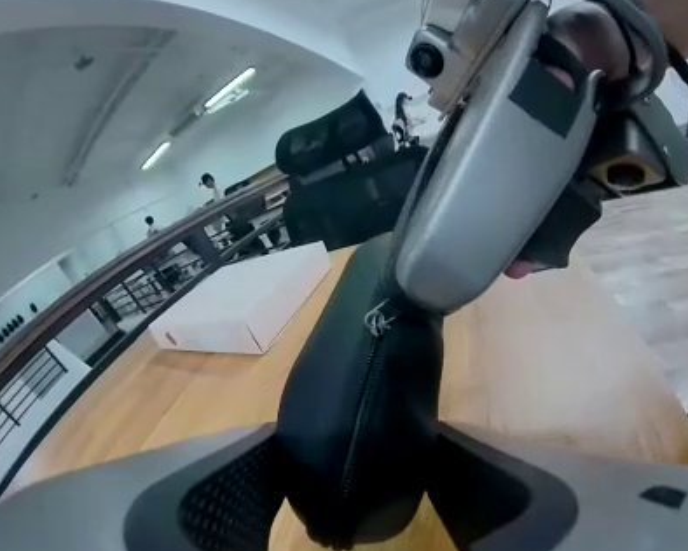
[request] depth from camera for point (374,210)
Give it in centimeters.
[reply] 71.7 cm.
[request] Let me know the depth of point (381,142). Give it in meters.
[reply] Estimated at 0.663 m.
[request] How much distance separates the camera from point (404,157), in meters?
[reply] Approximately 0.655 m.
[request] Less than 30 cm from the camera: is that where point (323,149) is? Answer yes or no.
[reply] No
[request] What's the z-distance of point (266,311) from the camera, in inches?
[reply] Maybe 13.6 in.
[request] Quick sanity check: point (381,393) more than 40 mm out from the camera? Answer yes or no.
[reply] Yes
